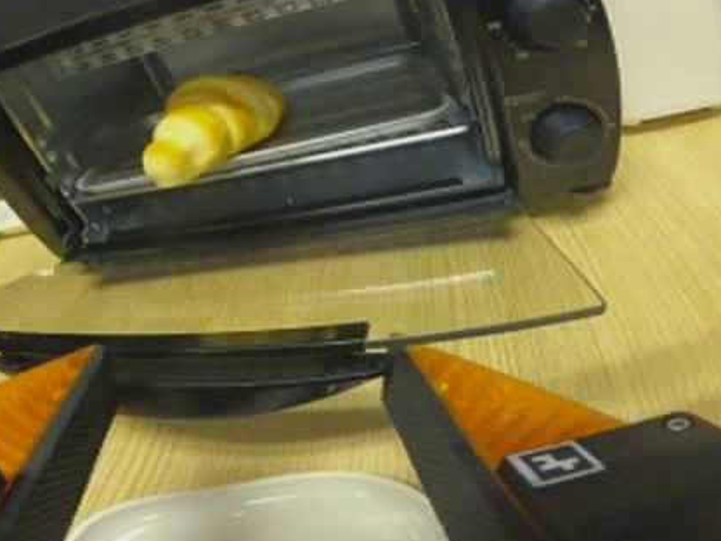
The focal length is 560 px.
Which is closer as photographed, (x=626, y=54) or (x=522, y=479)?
(x=522, y=479)

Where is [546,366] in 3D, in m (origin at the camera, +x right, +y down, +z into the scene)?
(0.085, 0.053, 0.241)

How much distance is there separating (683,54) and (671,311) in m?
0.218

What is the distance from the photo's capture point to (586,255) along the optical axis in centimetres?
28.4

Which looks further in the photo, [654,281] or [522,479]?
[654,281]

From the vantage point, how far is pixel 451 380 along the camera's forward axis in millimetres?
135

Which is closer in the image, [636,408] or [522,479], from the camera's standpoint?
[522,479]

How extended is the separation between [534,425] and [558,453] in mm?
20

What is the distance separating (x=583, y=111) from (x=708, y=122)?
16.2 cm

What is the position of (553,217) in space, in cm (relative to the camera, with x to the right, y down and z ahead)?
(11.4, -3.0, 31.5)

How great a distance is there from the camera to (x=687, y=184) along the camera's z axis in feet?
0.970

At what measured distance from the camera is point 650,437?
0.303 ft

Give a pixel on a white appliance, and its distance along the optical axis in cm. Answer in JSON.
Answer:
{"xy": [669, 18], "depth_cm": 29.8}

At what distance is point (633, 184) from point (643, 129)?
71mm

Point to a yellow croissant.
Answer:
(212, 129)

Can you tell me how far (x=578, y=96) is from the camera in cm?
25.0

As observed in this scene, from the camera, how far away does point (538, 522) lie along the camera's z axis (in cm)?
7.4

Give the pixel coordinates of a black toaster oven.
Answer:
(529, 32)

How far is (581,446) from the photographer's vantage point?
0.307 ft

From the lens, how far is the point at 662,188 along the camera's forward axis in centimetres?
30.2
